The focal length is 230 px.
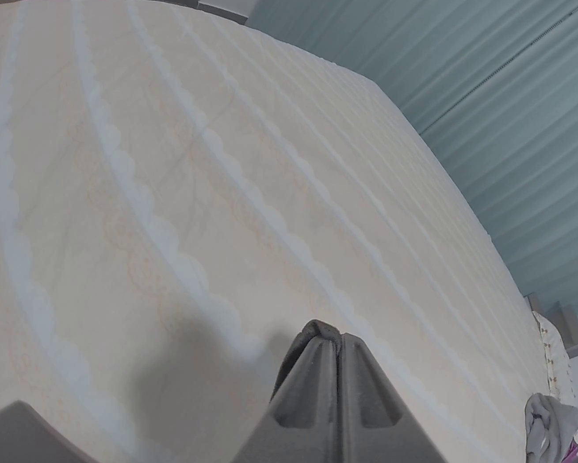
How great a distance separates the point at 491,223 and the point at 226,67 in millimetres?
1462

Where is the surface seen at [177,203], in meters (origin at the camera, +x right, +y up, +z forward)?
(-0.072, 0.017, 0.142)

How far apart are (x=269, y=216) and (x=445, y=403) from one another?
258 mm

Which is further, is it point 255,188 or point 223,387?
point 255,188

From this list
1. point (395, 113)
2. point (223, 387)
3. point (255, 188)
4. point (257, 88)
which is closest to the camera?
point (223, 387)

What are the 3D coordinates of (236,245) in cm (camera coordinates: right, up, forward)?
(-3.5, -0.9, 15.2)

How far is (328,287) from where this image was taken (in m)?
0.174

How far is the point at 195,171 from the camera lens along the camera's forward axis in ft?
0.526

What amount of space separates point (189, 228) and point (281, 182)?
0.305 feet

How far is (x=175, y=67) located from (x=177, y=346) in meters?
0.248

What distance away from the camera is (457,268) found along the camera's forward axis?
34.2cm

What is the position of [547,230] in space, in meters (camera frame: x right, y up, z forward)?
(1.438, -0.016, 0.775)

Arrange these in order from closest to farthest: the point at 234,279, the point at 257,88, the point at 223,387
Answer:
the point at 223,387, the point at 234,279, the point at 257,88

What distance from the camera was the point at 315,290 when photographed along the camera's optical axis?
167mm

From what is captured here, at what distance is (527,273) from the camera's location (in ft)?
3.051

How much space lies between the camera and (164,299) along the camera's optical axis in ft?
0.375

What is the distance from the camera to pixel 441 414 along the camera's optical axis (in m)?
0.158

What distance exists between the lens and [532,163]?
735mm

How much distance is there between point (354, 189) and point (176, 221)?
201mm

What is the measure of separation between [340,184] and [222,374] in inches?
8.44

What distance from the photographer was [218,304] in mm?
128

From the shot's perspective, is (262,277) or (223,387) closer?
(223,387)
